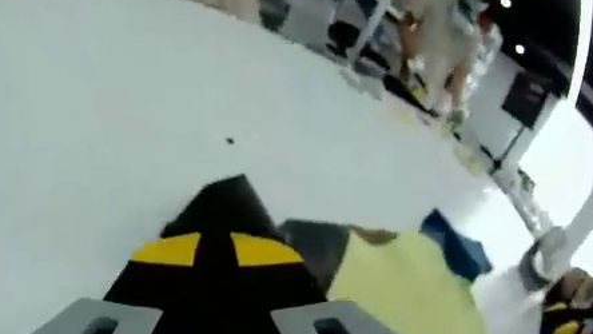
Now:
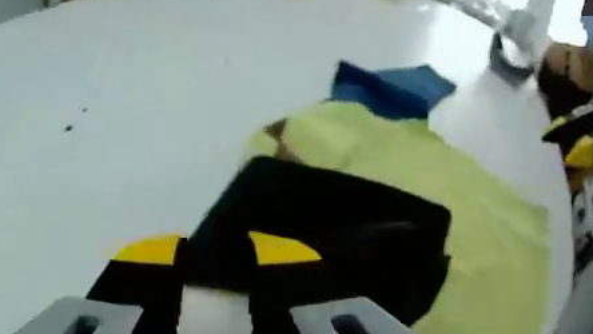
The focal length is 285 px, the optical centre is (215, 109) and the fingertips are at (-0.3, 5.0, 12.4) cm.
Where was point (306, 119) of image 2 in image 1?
[410, 242]
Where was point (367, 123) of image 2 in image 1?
[440, 266]
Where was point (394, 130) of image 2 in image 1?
[451, 280]
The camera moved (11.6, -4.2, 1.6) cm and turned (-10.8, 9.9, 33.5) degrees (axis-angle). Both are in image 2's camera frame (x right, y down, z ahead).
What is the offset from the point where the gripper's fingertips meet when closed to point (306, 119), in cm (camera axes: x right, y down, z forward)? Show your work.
In image 1: (410, 242)
Lens distortion: too large to triangulate
Depth by eye ≈ 26.7 cm
Right of the camera ≈ 8.9 cm
Down from the camera ≈ 1.0 cm
Offset = (right, down, depth) - fingertips = (8.9, 1.0, 26.7) - (-0.3, 5.0, 12.4) = (9.2, -4.0, 14.3) cm
Between the fingers? no
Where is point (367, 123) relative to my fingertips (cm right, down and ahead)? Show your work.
In image 1: (440, 266)
Lens distortion: noticeable, but triangulation still works here
Corrected for the turn = (440, 266) rotated by (10.8, -9.9, -33.5) degrees = (390, 80)
Parallax in y = 80 - 123 = -43 px
Pixels from centre = 80 - 109 = -29 px
Depth = (focal length · move down - pixels from centre · move ahead) / parallax = (285 · (-4.2) - (-29) · 1.6) / (-43) = (-1197 - (-46.4)) / (-43) = -1150.6 / (-43) = 26.8 cm
Right of the camera ≈ 16.1 cm
Down from the camera ≈ 1.5 cm
Offset = (right, down, depth) - fingertips = (16.1, 1.5, 26.8) - (-0.3, 5.0, 12.4) = (16.4, -3.5, 14.4) cm
Between the fingers? no
